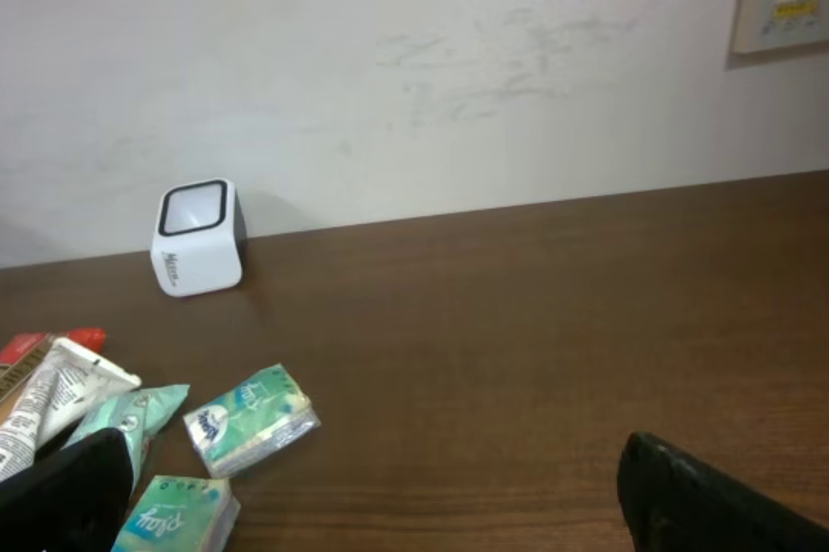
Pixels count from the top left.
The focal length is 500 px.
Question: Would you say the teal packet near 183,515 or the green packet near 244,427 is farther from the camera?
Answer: The green packet is more distant.

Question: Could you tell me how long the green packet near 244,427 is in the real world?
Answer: It's about 0.071 meters long.

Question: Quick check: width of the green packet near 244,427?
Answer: Approximately 0.049 meters.

